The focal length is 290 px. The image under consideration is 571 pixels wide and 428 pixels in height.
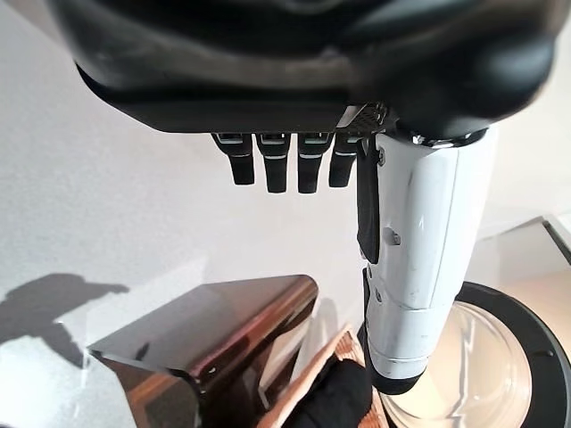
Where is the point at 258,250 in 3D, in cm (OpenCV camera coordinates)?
(-11.0, 12.5, 89.2)

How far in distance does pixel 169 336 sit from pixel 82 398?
0.237 metres

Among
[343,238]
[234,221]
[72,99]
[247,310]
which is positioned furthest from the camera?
[343,238]

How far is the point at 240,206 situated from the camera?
889 millimetres

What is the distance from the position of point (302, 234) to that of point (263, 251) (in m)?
0.214

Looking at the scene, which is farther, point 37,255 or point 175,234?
point 175,234

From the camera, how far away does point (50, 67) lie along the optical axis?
0.604 metres

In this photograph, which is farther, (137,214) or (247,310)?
(137,214)

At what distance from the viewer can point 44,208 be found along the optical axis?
52.9cm

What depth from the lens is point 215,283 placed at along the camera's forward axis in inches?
29.44

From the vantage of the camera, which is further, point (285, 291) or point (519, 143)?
point (519, 143)

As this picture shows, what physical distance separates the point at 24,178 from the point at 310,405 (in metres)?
0.617

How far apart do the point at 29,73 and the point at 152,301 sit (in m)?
0.525

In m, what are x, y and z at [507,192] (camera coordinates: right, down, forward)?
(1.215, -0.100, 1.639)

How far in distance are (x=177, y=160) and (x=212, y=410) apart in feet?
2.024

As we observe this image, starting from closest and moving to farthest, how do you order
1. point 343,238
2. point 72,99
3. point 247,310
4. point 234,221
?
point 247,310 < point 72,99 < point 234,221 < point 343,238

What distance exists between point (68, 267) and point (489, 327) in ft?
2.796

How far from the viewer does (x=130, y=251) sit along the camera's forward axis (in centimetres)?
61.5

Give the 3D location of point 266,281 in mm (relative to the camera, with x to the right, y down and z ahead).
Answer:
(-55, 143, 576)

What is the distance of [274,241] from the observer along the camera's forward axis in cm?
95.5

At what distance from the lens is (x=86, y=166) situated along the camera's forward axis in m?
0.599

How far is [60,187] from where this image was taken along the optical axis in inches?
21.88

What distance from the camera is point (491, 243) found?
170.9 cm
